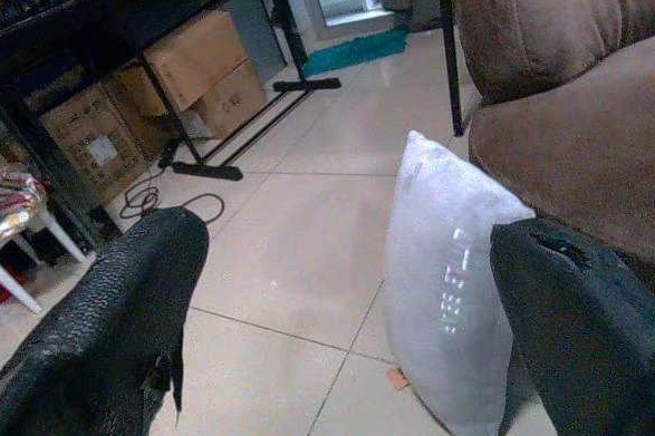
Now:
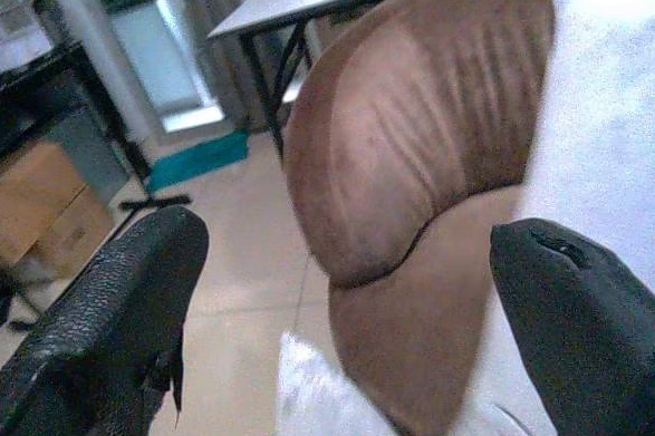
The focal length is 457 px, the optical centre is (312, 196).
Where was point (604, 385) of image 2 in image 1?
on the gripper
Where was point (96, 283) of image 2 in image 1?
on the gripper
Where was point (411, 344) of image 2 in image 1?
[566, 136]
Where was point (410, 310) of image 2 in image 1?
[571, 111]
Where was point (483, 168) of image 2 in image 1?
out of view
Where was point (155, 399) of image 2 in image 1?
on the gripper
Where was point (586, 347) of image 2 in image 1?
on the gripper
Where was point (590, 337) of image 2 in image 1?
on the gripper
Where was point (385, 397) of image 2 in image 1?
[524, 184]
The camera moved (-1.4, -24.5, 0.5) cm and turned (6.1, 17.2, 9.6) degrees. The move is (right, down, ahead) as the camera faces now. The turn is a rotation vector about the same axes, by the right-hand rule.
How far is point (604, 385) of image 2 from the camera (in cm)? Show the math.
Same point in image 1: it moves with the camera, so can't triangulate
Depth ≈ 6.5 cm
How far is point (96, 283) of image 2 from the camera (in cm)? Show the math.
Same point in image 1: it moves with the camera, so can't triangulate
Depth ≈ 6.7 cm
